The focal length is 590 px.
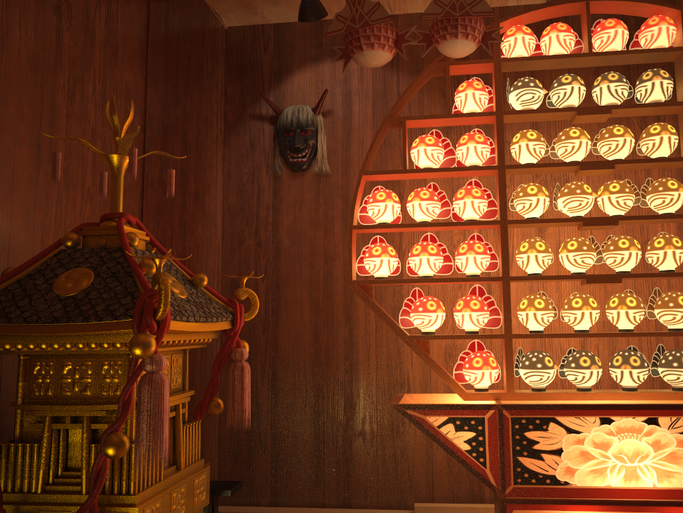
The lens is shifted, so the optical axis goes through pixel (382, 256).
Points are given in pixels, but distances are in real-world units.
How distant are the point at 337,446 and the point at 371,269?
105cm

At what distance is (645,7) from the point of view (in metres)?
2.36

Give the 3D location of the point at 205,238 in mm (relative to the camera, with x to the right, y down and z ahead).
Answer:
(-862, -86, 2860)

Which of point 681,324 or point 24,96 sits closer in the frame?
point 24,96

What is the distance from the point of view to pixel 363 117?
121 inches

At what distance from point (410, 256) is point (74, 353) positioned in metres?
1.32

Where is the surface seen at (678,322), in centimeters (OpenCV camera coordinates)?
(110, 24, 219)

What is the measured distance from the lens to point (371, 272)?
93.1 inches

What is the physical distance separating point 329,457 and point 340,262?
3.15ft

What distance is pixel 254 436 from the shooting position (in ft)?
9.66

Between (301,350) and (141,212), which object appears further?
(301,350)

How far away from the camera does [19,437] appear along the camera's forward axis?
1352 mm

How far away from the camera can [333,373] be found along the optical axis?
2935mm

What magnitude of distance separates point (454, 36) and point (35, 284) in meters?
1.57

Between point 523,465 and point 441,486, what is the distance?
33.7 inches

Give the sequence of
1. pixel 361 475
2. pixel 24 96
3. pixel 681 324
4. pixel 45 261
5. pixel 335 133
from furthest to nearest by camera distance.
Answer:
1. pixel 335 133
2. pixel 361 475
3. pixel 681 324
4. pixel 24 96
5. pixel 45 261

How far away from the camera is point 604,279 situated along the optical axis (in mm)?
2234

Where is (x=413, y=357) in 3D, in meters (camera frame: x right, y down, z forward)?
(0.15, 0.49, 2.90)

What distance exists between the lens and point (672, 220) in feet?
7.45

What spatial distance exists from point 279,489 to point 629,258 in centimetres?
196

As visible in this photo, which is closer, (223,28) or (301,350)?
(301,350)

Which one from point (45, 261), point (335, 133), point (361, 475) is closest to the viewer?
point (45, 261)

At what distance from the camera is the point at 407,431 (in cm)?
286
